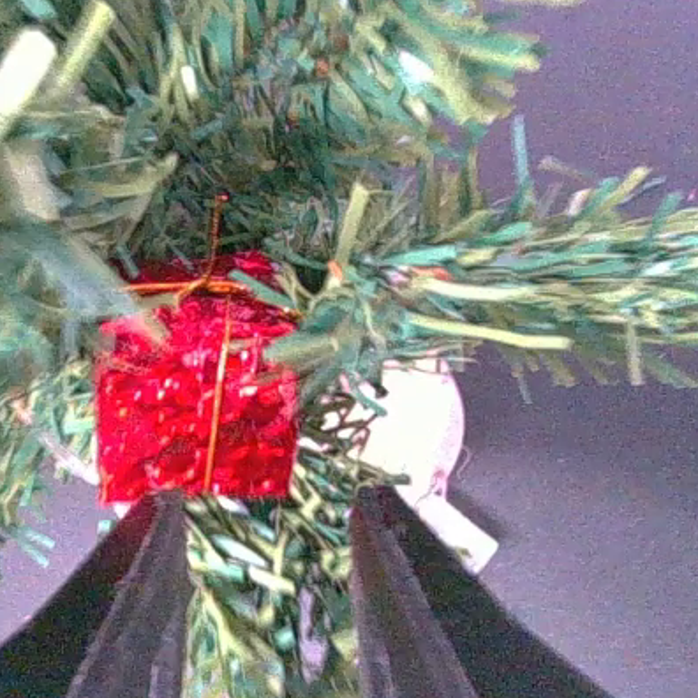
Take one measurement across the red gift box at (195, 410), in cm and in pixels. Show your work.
Real size: about 3.7 cm
Opposite edges: (191, 272), (199, 494)
Size in pixels = sqrt((199 - 191)^2 + (494 - 272)^2) = 222 px
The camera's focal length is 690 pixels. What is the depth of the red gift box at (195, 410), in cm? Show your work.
Depth = focal length * real size / size in pixels = 690 * 3.7 / 222 = 11.5 cm
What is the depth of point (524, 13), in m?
0.406
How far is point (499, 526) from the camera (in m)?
0.300
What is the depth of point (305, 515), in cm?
12.8
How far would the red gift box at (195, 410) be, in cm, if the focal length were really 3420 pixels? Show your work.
Depth = focal length * real size / size in pixels = 3420 * 3.7 / 222 = 57.0 cm
